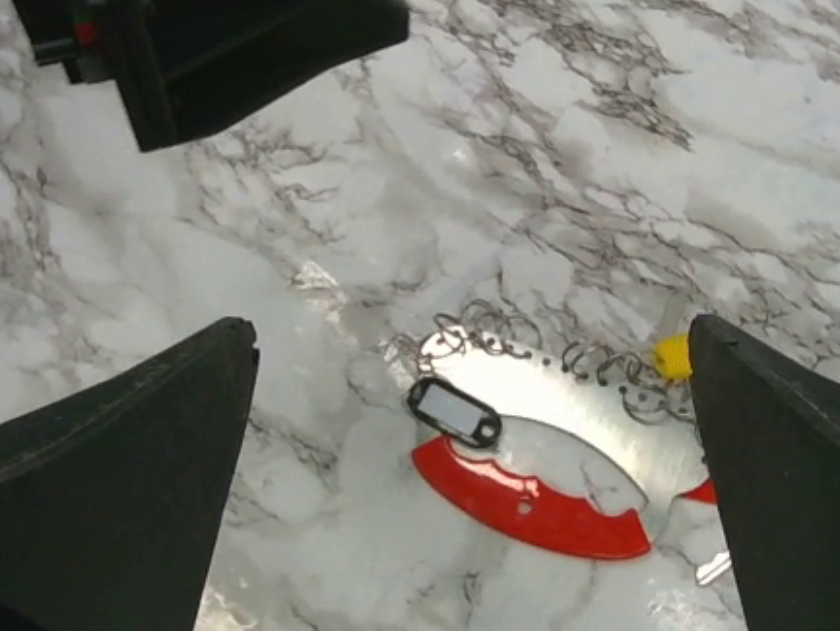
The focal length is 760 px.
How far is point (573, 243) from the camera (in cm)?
41.9
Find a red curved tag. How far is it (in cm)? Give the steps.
Location: (513, 503)
Opposite edges: (415, 463), (644, 552)
Size in the image = sqrt((644 - 415)**2 + (552 - 463)**2) = 246 px
Physical size ~ 11.4 cm
Depth = focal length * physical size / size in the image = 760 * 11.4 / 246 = 35.2 cm
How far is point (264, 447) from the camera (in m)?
0.37
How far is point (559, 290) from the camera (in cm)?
40.6
